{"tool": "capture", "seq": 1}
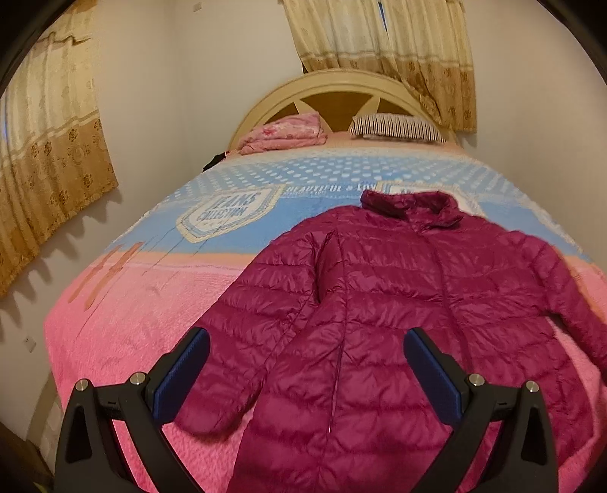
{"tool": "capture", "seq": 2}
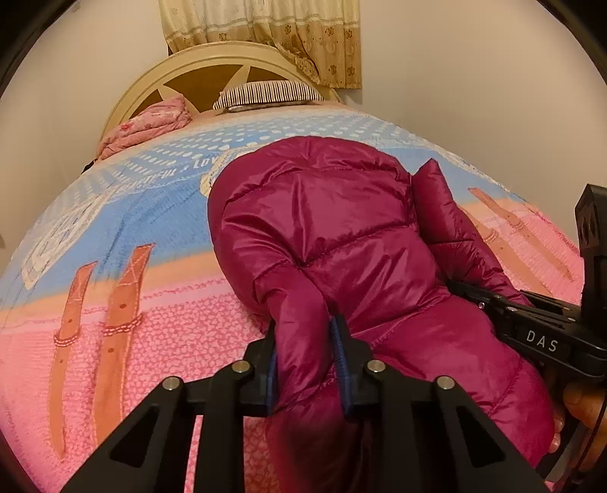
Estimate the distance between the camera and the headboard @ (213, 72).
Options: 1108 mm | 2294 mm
1108 mm
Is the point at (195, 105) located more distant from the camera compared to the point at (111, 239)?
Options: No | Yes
Yes
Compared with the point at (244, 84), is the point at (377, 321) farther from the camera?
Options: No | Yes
No
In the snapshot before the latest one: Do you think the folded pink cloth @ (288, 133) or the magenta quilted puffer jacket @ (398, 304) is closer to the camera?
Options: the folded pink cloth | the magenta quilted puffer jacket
the magenta quilted puffer jacket
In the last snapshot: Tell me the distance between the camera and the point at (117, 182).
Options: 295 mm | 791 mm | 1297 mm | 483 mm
483 mm
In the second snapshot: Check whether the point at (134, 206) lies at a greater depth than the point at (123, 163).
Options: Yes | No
No
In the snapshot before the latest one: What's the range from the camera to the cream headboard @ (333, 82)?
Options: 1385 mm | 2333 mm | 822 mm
1385 mm
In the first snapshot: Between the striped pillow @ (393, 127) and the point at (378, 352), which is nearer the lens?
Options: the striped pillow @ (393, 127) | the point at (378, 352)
the point at (378, 352)
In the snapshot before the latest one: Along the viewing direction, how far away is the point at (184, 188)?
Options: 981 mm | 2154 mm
981 mm
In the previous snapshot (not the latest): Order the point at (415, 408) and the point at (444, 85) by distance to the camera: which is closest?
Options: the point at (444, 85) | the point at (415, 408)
the point at (415, 408)
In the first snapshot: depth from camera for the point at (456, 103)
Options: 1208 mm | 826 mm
1208 mm
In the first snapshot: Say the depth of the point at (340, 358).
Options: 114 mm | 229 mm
229 mm
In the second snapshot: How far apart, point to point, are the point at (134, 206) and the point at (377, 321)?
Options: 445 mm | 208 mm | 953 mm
445 mm
